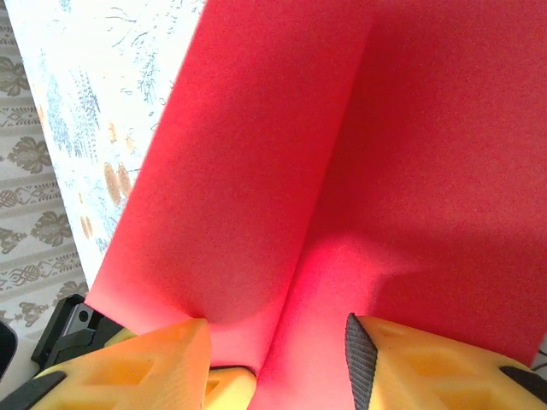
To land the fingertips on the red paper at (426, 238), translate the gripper 30 mm right, 36 mm up and 9 mm back.
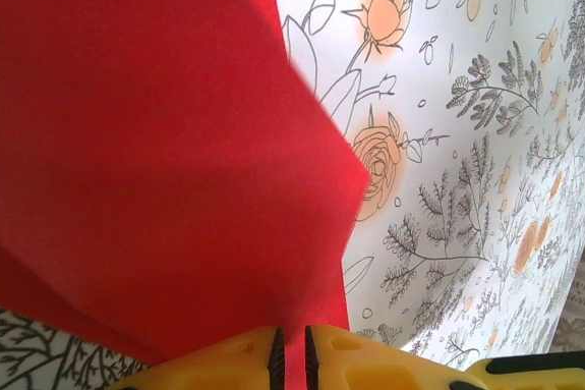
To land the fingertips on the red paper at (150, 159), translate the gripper 22 mm left, 51 mm up and 13 mm back.
